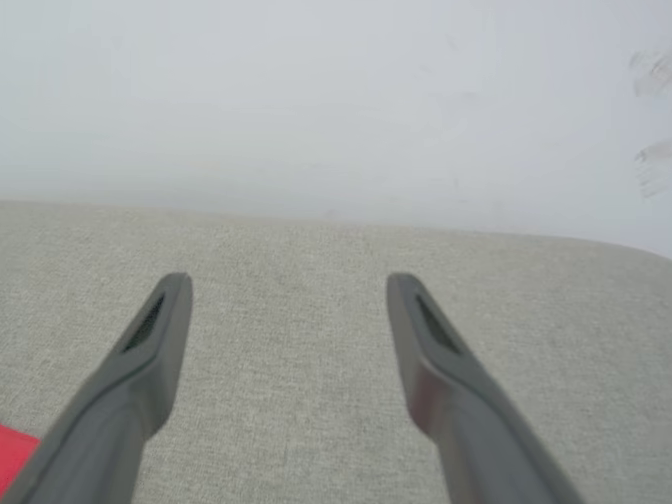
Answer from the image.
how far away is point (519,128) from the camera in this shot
560 millimetres.
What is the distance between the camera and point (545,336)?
336 millimetres.
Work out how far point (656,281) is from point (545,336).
144 millimetres.
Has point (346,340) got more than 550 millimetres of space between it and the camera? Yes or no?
No.
